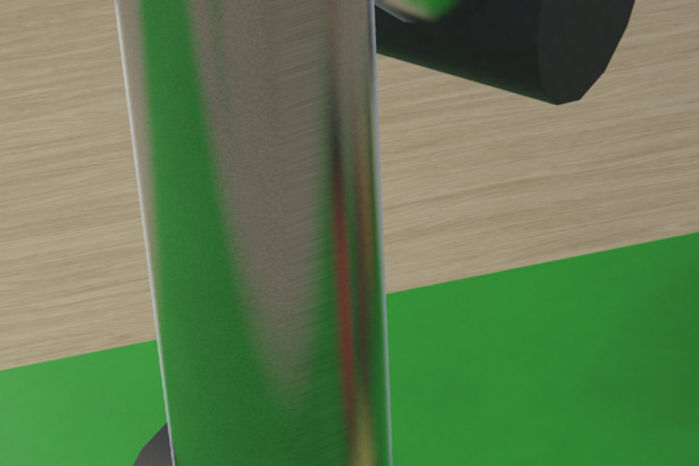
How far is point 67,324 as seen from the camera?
2.141 meters

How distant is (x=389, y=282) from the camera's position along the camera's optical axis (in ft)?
7.145

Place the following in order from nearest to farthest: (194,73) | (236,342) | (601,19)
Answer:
(194,73), (236,342), (601,19)

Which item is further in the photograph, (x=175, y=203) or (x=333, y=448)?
(x=333, y=448)

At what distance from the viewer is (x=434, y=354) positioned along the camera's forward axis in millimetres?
1104

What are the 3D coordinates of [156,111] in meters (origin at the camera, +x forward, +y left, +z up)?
(0.679, 0.060, 0.038)

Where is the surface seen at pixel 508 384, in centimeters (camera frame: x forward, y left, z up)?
(108.4, -7.8, -7.5)

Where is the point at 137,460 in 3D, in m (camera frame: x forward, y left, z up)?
(0.831, 0.080, -0.086)

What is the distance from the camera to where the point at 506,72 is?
2.774 feet

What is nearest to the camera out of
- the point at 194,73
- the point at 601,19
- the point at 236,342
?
the point at 194,73

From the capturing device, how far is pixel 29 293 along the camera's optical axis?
7.154 ft

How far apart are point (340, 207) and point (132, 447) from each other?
0.385 metres

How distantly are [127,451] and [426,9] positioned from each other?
33.3 centimetres

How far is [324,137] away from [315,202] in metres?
0.024

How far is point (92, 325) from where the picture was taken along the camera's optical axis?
2139mm

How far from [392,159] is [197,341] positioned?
162.4 cm

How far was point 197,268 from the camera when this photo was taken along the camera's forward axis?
27.93 inches

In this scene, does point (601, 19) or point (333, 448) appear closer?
point (333, 448)

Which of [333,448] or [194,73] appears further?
[333,448]

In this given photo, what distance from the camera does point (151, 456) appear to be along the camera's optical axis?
830 millimetres

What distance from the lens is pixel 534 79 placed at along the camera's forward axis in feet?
2.756

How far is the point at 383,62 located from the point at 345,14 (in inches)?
72.45
